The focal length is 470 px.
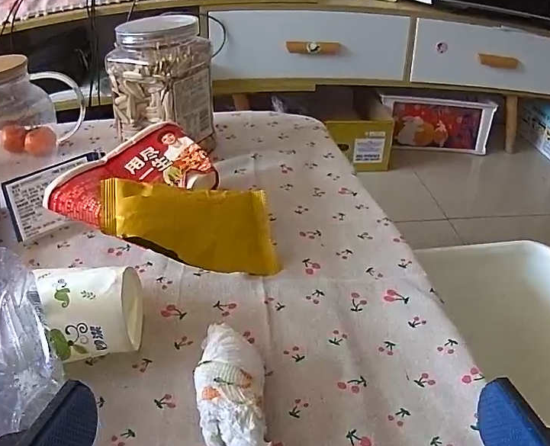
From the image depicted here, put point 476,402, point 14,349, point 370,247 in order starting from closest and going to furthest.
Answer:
point 14,349 → point 476,402 → point 370,247

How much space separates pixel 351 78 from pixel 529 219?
0.54 metres

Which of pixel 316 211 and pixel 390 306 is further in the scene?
pixel 316 211

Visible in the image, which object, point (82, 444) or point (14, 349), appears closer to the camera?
point (82, 444)

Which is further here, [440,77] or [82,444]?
[440,77]

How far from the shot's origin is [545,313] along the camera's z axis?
461 mm

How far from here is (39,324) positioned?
21.2 cm

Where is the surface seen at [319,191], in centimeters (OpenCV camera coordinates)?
(4.2, -3.0, 45.1)

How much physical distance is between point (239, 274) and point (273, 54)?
812mm

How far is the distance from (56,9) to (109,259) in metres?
0.86

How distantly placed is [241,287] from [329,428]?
12.9cm

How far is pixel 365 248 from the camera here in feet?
1.25

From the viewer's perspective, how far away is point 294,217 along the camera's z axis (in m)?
0.41

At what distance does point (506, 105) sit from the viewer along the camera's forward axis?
1203 mm

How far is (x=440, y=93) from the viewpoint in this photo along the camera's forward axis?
3.832ft

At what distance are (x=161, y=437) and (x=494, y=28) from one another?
117.3 cm

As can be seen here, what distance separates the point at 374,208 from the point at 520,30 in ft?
3.08

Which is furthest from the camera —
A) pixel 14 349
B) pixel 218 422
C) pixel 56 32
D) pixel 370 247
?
pixel 56 32

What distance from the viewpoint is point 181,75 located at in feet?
1.42

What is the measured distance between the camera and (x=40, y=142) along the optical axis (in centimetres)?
50.1

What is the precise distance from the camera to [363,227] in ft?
1.32

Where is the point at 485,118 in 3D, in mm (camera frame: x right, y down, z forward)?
(582, -299, 1200)

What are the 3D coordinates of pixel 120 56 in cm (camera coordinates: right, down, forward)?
(-15.2, -16.6, 42.6)
